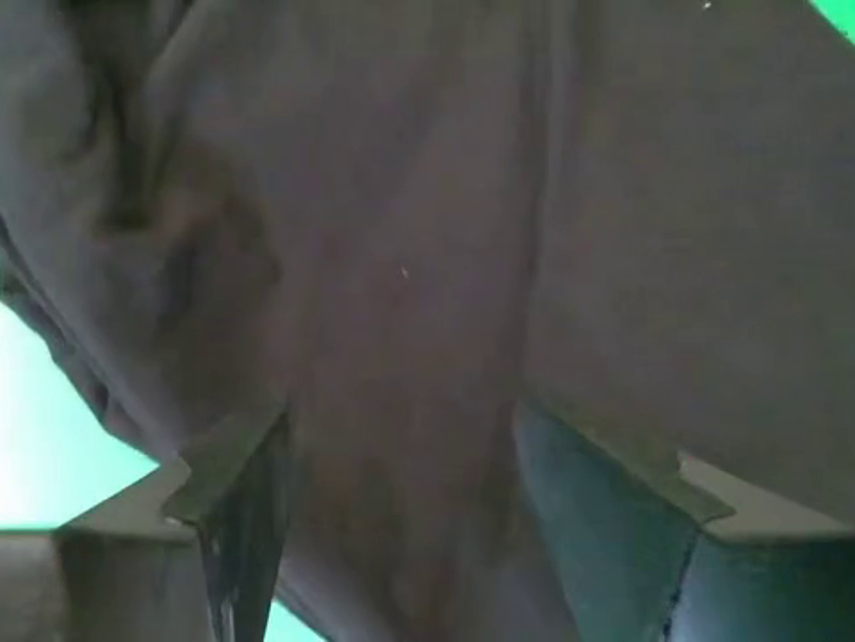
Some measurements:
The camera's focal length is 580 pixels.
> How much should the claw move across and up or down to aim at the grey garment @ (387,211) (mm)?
left 1, then up 31
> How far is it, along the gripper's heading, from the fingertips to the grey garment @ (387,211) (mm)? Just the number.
47
